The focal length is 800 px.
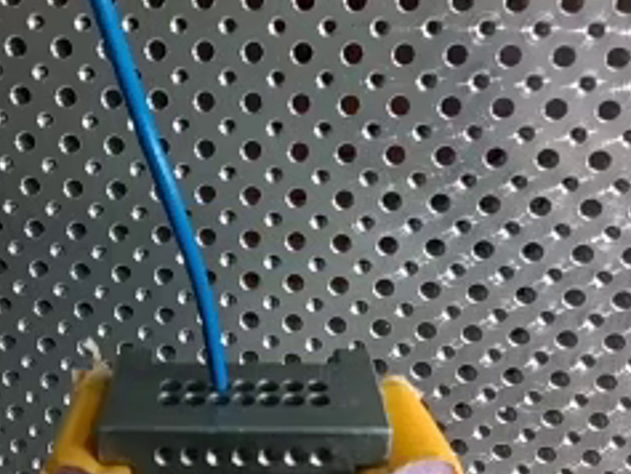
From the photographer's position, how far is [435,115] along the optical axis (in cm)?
33.7

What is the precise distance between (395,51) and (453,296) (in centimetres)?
10.9

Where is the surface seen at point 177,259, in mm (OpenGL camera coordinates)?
(-63, -10, -362)

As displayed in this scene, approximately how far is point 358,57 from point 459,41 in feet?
0.13

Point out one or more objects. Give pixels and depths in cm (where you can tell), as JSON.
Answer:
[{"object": "perforated table", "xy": [528, 211], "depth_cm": 34.9}, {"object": "blue cable", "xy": [163, 163]}, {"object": "connector", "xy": [243, 416]}]

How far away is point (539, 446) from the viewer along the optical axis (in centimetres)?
38.6

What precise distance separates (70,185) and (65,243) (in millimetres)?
28

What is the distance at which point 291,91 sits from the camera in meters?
0.34

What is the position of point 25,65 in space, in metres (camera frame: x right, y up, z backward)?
(-0.123, 0.073, -0.335)

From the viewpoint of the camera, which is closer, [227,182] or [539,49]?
[539,49]

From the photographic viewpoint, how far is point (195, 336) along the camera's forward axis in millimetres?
375

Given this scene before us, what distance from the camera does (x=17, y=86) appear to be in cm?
33.9

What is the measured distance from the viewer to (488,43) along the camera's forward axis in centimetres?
32.7

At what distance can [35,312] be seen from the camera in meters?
0.38

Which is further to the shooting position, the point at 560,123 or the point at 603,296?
the point at 603,296

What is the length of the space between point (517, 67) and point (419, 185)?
0.06m

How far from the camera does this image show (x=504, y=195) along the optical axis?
1.139ft

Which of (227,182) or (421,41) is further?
(227,182)
